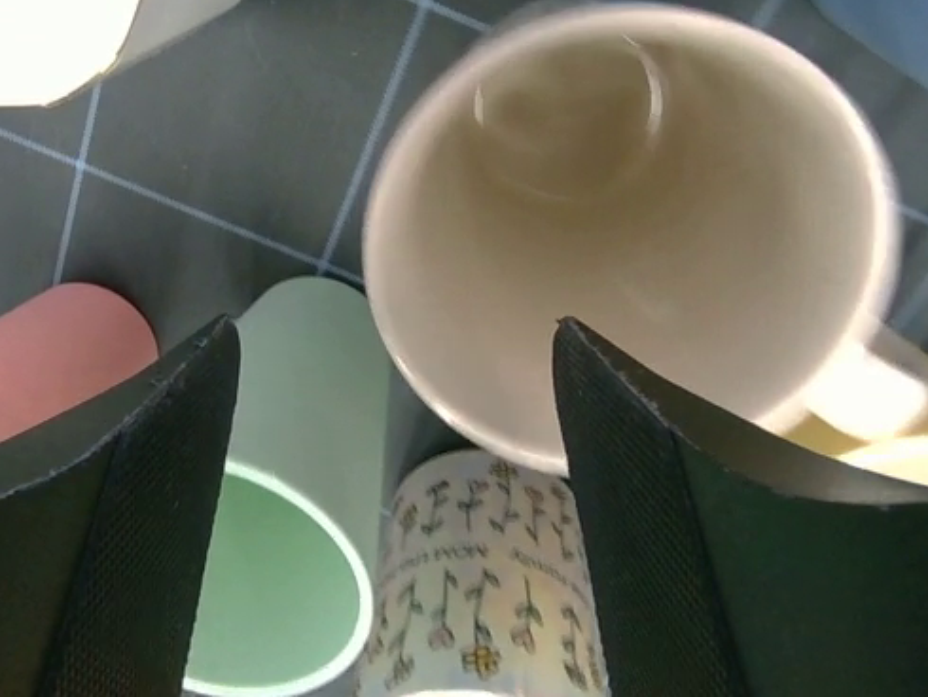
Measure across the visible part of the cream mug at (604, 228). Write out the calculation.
True size: about 9.2 cm
Edge pixels: (365, 272), (892, 177)
Size in the image = sqrt((892 - 365)^2 + (272 - 177)^2) = 535 px
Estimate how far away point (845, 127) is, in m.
0.120
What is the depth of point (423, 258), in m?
0.164
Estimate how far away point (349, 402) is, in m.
0.230
